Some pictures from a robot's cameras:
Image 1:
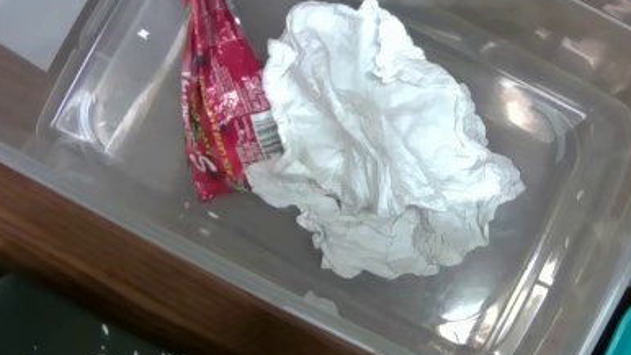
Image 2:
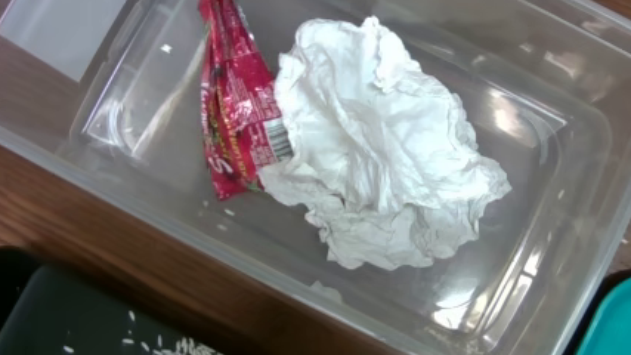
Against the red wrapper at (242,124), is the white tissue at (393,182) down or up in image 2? down
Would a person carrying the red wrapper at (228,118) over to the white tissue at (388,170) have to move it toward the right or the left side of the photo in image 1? right
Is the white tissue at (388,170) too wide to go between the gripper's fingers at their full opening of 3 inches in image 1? yes
